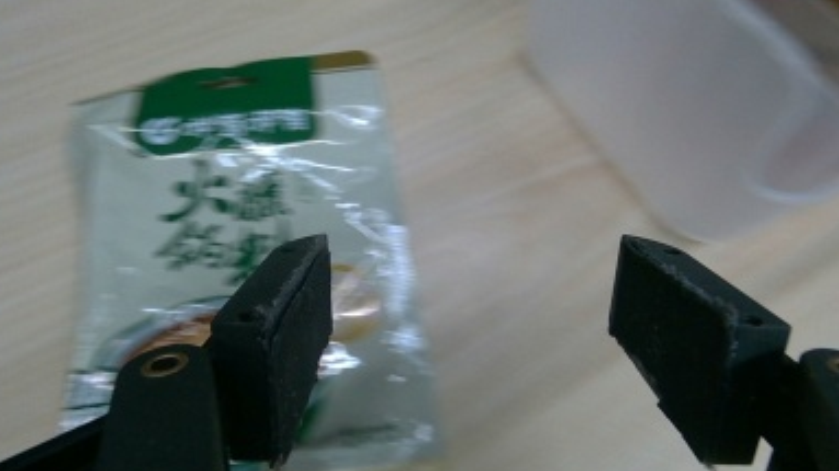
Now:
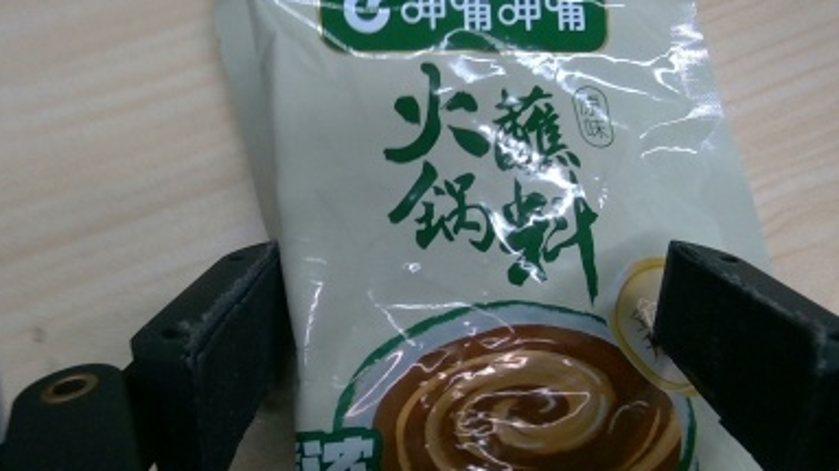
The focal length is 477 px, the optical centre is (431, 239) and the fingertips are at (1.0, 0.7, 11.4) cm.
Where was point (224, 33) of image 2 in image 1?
[76, 151]
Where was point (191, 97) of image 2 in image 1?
[54, 192]
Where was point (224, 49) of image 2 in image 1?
[77, 161]
